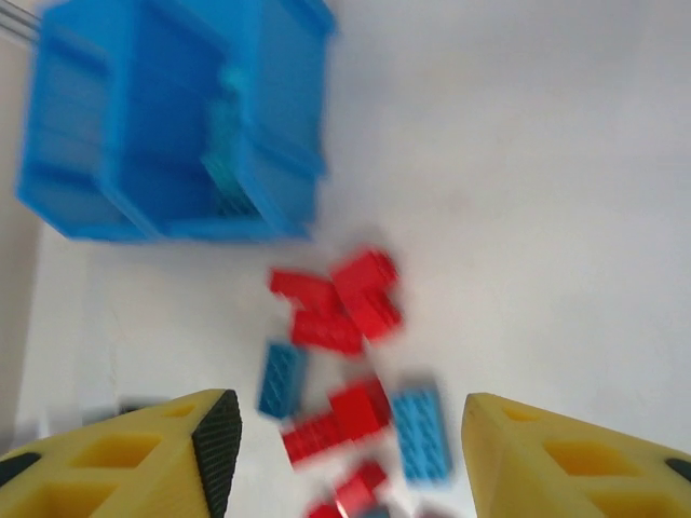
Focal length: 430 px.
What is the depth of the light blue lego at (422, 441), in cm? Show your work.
Real size ≈ 6.3 cm
Endpoints: (413, 389), (430, 483)
Size in the image = sqrt((430 - 413)^2 + (483 - 389)^2) = 96 px
Distance from the camera = focal length * real size / size in the image = 430 * 6.3 / 96 = 28.2 cm
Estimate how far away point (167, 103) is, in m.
0.390
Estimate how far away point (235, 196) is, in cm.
40.4
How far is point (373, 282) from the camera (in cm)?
31.6
